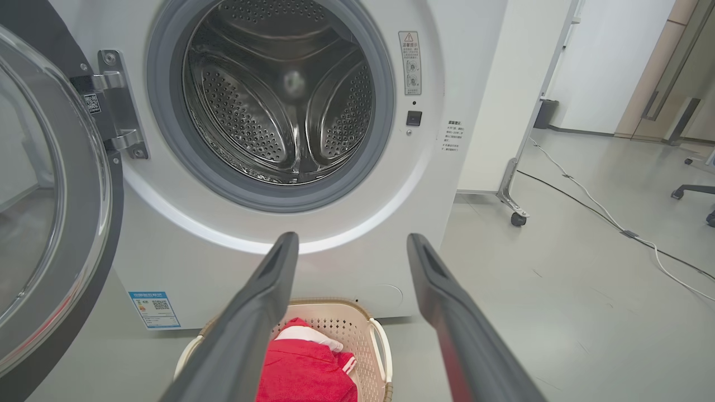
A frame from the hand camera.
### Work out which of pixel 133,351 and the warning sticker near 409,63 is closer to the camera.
The warning sticker near 409,63

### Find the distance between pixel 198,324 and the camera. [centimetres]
53.2 centimeters

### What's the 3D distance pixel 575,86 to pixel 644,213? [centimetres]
190.1 centimeters

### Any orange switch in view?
No

